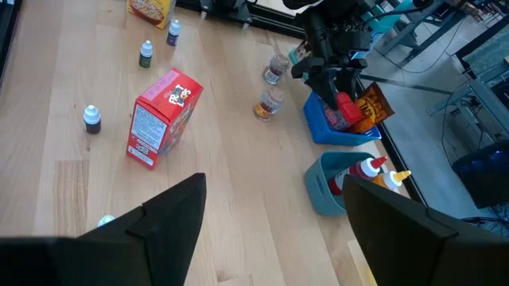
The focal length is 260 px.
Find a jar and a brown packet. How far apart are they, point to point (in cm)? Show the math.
Jar: pixel (278, 66), depth ≈ 53.6 cm
Brown packet: pixel (371, 102), depth ≈ 51.7 cm
Offset across the image ≈ 20.1 cm
Depth offset = 53.6 − 51.7 = 1.9 cm
Distance = √(offset across the image² + depth offset²) = √(20.1² + 1.9²) = 20.2 cm
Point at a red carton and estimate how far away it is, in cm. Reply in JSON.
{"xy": [165, 104], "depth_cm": 26.9}
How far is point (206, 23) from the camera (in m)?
0.575
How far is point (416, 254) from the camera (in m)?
0.066
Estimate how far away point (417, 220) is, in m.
0.067
